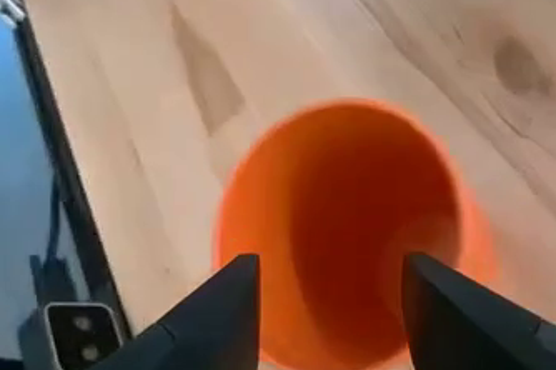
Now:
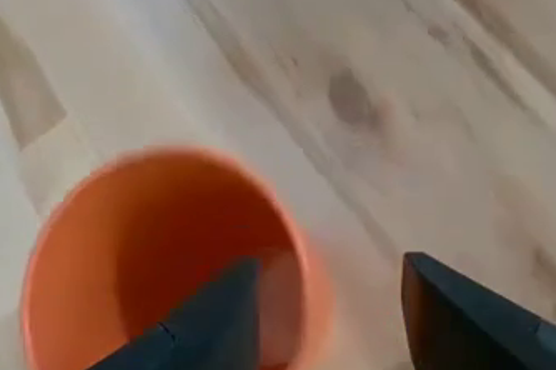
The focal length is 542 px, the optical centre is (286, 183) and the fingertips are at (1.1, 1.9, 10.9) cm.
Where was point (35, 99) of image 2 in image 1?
[220, 91]
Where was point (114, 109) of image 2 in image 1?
[285, 92]
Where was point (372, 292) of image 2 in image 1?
[544, 258]
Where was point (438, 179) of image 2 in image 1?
out of view
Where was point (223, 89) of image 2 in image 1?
[386, 64]
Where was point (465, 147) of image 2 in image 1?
out of view
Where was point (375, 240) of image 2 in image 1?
[547, 205]
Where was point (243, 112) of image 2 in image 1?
[406, 84]
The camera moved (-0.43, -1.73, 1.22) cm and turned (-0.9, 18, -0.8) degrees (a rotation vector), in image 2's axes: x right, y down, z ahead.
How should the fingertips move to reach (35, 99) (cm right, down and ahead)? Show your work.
In image 1: (220, 91)
Lens distortion: small
Corrected for the turn = (220, 91) rotated by (0.9, -18, 0.8) degrees = (35, 71)
Parallax in y = 71 - 99 = -28 px
Pixels from centre = 71 - 183 = -112 px
Depth = (focal length * move down - pixels from centre * move ahead) / parallax = (542 * (-1.73) - (-112) * 1.22) / (-28) = (-937.66 - (-136.64)) / (-28) = -801.02 / (-28) = 28.6 cm
Right of the camera: about -13.4 cm
Down from the camera: about -4.5 cm
Offset = (right, down, depth) - fingertips = (-13.4, -4.5, 28.6) - (1.1, 1.9, 10.9) = (-14.5, -6.4, 17.7) cm
Would the fingertips close on that exact spot? no
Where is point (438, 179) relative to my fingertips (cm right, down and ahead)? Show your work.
In image 1: out of view, so can't triangulate
Estimated depth: about 23.1 cm
Right of the camera = (x - centre x) * depth / focal length = (438 - 286) * 23.1 / 542 = 6.5 cm
Down from the camera = (y - centre y) * depth / focal length = (179 - 183) * 23.1 / 542 = -0.2 cm
Offset = (right, down, depth) - fingertips = (6.5, -0.2, 23.1) - (1.1, 1.9, 10.9) = (5.4, -2.1, 12.2) cm
Would the fingertips close on that exact spot? no
